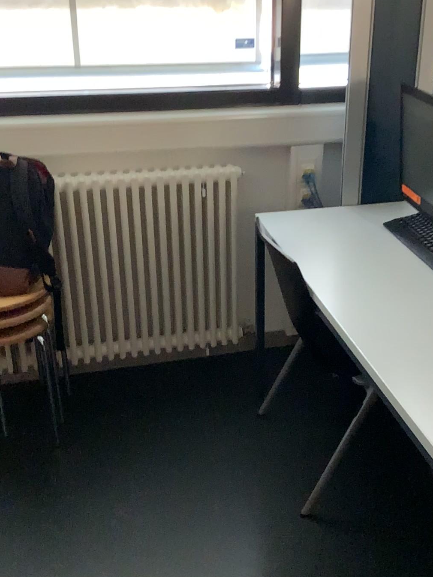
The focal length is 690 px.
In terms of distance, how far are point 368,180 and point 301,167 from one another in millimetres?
302

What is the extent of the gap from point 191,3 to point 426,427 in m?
1.89

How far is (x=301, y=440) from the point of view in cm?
244

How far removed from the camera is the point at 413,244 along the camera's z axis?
2126mm

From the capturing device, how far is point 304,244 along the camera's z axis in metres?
2.15

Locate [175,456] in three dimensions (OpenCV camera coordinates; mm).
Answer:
(-138, 569, 2376)

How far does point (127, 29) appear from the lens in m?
2.54

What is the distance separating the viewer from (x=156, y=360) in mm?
2849

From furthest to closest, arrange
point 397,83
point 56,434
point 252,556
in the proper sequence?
point 56,434 > point 397,83 > point 252,556

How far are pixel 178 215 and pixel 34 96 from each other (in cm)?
68

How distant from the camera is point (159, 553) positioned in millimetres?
1993

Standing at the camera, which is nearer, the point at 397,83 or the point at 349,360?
the point at 349,360

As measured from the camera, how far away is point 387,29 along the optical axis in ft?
7.36

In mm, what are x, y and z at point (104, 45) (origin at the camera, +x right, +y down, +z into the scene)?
(-420, -913, 2545)

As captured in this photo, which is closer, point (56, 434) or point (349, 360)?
point (349, 360)

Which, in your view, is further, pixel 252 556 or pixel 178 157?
pixel 178 157

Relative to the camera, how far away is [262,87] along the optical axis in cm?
271

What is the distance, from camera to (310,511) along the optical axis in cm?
211

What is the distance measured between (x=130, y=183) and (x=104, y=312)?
531 mm

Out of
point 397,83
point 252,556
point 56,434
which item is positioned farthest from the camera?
point 56,434

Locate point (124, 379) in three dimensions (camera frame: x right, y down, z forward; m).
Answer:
(-0.37, 0.36, 2.79)

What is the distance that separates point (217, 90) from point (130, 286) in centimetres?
84

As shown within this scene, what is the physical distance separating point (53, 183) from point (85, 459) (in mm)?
960
